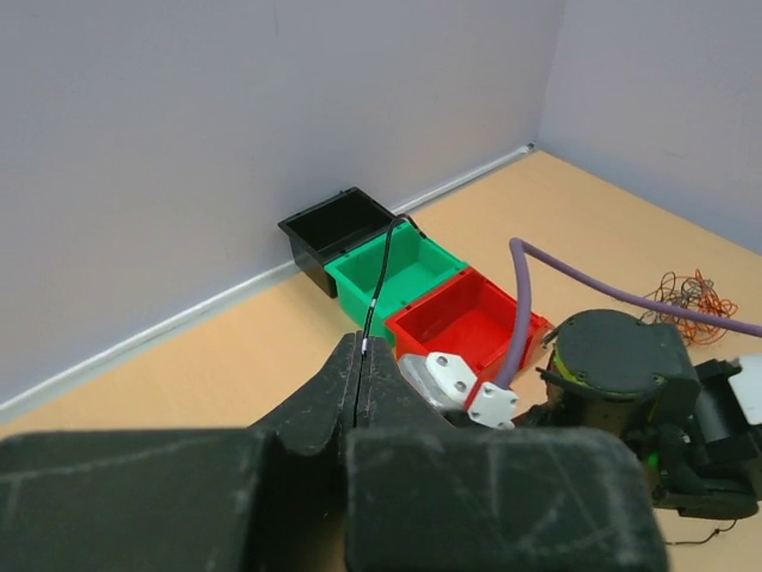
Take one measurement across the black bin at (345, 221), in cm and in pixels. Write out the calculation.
Actual span ≈ 15.6 cm
Opposite edges: (300, 269), (360, 190)
Span in the image = √((360 − 300)² + (269 − 190)²) = 99 px
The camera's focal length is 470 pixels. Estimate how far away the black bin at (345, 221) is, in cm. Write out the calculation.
Distance = focal length × actual span ÷ span in the image = 470 × 15.6 ÷ 99 = 74.1 cm
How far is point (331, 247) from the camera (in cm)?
74.0
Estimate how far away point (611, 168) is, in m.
0.856
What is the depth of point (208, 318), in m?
0.645
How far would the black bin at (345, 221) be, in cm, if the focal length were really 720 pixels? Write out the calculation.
Distance = focal length × actual span ÷ span in the image = 720 × 15.6 ÷ 99 = 113.5 cm
